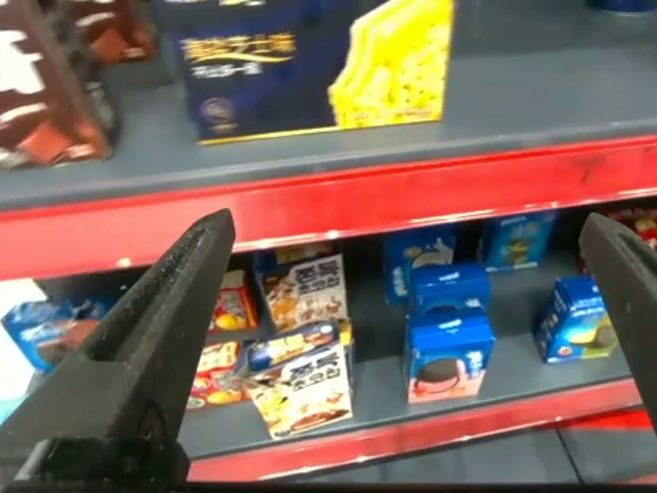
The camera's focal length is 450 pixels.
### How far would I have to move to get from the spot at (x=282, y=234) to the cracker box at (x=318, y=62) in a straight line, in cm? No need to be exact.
Somewhere around 10 centimetres.

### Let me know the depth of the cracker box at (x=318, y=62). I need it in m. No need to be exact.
Roughly 0.26 metres from the viewpoint.

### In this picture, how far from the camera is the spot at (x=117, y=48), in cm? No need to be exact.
38 centimetres or so.

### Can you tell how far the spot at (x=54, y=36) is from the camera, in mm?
Maybe 242 millimetres.

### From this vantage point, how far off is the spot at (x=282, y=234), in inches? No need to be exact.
About 11 inches.

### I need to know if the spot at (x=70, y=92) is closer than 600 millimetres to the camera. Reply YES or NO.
YES

